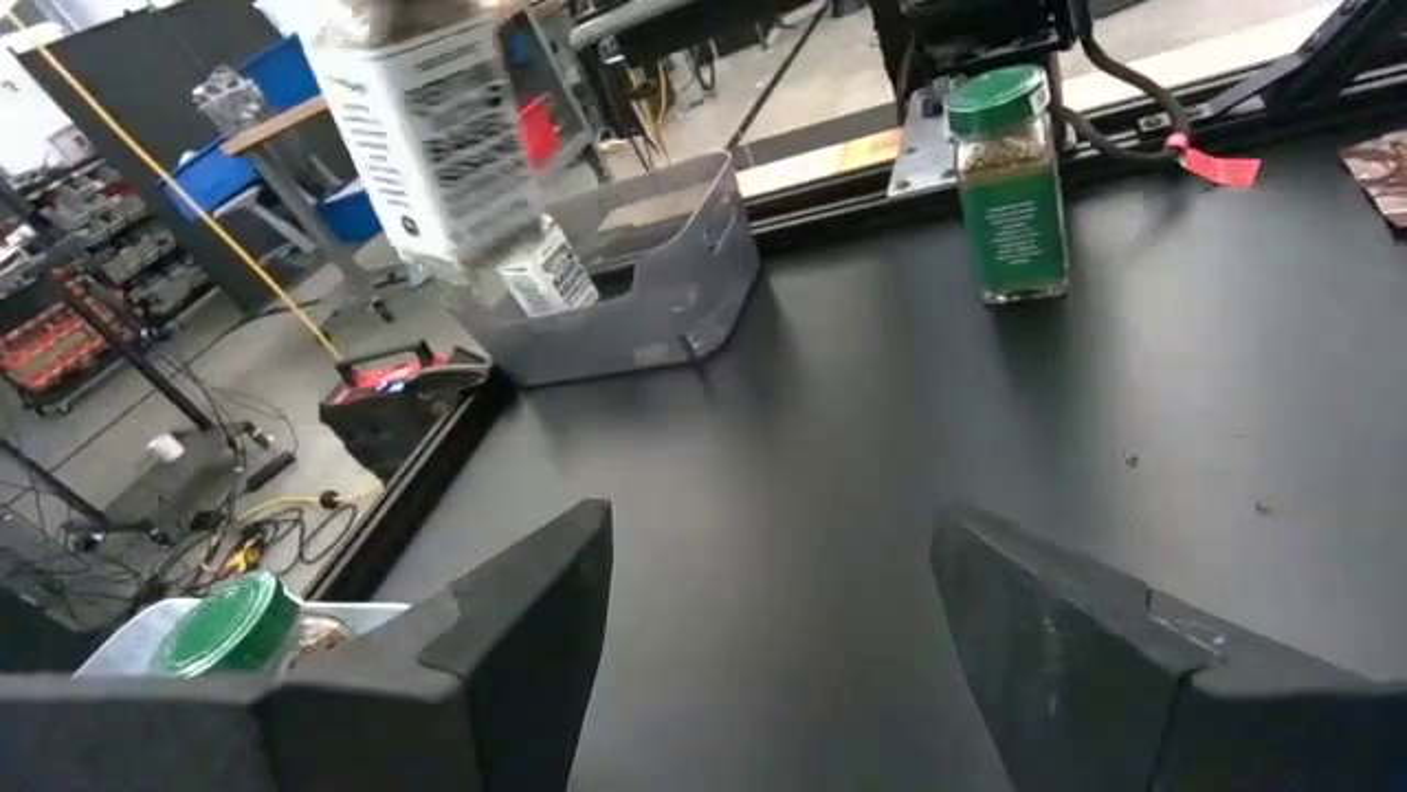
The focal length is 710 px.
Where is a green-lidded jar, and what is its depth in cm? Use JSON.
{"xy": [999, 102], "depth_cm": 30.9}
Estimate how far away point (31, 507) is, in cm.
263.2
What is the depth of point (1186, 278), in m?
0.331
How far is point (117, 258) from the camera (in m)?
4.904
